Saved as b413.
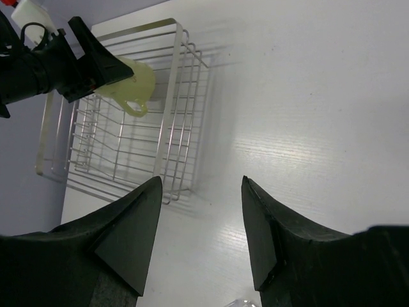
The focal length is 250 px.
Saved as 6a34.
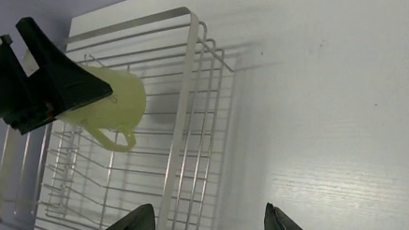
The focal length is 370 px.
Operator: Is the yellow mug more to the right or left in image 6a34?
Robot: Left
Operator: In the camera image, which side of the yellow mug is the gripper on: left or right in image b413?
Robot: Right
